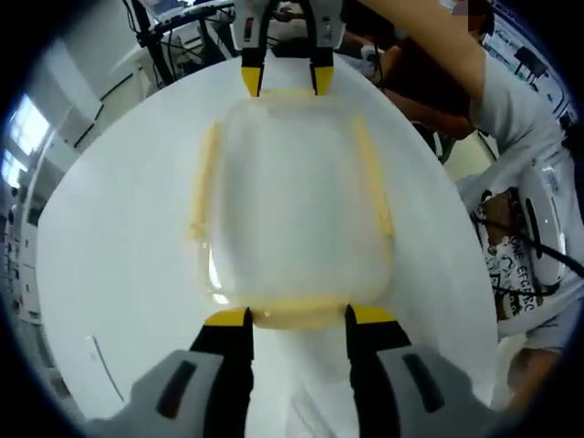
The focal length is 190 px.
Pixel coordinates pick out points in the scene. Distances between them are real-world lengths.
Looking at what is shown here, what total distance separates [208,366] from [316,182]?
166 mm

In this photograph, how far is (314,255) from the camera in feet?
0.519

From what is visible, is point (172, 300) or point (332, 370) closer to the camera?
point (332, 370)

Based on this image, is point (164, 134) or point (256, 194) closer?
point (256, 194)

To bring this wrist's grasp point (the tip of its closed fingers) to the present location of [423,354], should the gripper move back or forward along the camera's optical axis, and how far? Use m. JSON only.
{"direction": "back", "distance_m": 0.077}

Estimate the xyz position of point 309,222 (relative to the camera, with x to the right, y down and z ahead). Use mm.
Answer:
(11, 3, 168)

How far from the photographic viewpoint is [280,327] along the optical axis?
11.2 centimetres

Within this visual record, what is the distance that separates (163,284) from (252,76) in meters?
0.229

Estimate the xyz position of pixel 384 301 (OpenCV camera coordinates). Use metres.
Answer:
(0.076, 0.072, 0.144)

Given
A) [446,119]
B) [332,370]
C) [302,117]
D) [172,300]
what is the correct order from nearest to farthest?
[332,370], [172,300], [302,117], [446,119]

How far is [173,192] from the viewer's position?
182mm

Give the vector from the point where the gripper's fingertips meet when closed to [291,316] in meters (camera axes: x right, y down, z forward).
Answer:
(-0.001, 0.012, -0.012)

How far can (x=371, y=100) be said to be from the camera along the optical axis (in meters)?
0.225

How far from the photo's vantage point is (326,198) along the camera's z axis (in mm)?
175

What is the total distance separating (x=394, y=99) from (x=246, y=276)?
1.734 ft

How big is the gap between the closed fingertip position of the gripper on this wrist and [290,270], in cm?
3.0

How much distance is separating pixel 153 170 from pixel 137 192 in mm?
37

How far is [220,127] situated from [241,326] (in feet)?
0.728

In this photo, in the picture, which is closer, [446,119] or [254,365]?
[254,365]

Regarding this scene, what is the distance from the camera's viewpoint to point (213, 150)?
19.7 centimetres

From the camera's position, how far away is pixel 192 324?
0.139m

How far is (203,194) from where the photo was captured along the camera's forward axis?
0.587ft

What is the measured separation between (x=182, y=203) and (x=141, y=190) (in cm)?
8.0

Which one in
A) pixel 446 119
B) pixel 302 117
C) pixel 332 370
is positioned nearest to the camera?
pixel 332 370

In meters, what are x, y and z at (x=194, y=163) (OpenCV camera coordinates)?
(-0.117, -0.063, 0.193)

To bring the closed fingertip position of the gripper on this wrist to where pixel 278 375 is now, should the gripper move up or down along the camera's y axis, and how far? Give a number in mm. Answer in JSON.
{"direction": "down", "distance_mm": 85}

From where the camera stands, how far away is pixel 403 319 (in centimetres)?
13.8
